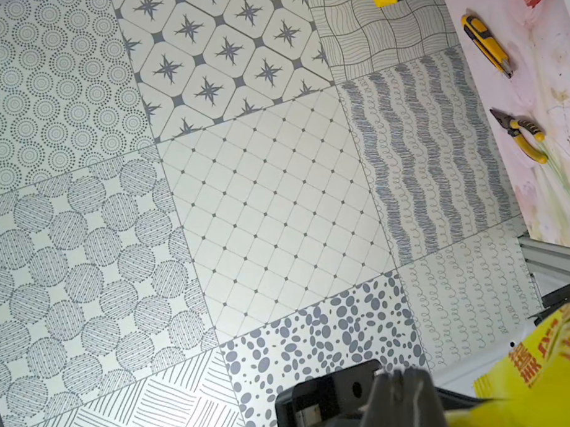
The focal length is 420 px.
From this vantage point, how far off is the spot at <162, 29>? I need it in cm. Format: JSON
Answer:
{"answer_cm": 82.5}
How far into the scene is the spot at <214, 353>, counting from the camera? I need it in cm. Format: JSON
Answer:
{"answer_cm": 83.6}
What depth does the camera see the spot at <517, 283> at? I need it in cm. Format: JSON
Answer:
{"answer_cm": 77.8}
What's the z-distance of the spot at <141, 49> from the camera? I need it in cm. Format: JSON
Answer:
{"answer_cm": 83.0}
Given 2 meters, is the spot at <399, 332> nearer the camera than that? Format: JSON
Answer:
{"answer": true}
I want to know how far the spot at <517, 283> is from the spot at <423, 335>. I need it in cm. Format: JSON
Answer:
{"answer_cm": 21.5}
